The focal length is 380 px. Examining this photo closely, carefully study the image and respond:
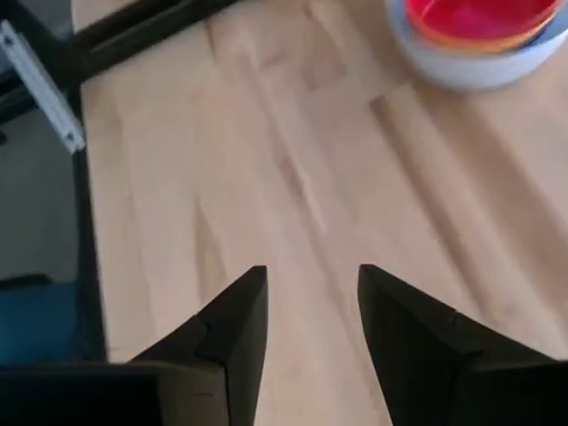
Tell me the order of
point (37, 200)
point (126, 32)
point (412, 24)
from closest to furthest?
1. point (412, 24)
2. point (126, 32)
3. point (37, 200)

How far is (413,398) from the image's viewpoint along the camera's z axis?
0.237 ft

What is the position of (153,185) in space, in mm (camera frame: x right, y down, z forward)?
(-143, -30, 418)

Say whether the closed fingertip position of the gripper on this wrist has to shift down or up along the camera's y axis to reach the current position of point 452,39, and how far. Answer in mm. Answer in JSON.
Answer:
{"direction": "up", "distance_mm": 156}

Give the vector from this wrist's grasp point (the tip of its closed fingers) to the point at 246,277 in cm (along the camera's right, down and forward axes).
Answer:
(-2.0, -0.4, -1.5)

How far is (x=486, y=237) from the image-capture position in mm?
305

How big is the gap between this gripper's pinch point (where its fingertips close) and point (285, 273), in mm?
234

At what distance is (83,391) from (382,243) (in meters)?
0.310

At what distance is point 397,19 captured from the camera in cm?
33.7

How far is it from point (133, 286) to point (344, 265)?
0.210m

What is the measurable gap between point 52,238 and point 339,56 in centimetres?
156.2

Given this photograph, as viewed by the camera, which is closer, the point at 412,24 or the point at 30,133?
the point at 412,24

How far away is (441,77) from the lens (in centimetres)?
35.0

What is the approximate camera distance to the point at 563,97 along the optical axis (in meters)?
0.328

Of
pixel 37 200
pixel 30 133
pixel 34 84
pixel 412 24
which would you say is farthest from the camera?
pixel 30 133

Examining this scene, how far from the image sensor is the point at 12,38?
43.3 cm

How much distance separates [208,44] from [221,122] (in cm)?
12.4

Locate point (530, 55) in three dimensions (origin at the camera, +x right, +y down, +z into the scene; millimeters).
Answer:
(198, -127, 305)

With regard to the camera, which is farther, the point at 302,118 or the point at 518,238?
the point at 302,118

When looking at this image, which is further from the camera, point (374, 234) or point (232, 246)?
point (232, 246)

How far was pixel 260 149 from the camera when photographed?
0.396 metres

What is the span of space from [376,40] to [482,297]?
10.96 inches

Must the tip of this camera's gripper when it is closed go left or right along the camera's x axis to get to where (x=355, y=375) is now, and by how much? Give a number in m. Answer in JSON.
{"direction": "right", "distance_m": 0.045}

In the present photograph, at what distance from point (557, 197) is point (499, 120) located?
0.271 feet

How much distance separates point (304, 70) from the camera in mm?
419

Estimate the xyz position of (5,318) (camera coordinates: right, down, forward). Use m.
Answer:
(-0.464, 0.176, 0.629)

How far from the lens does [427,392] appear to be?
0.066 metres
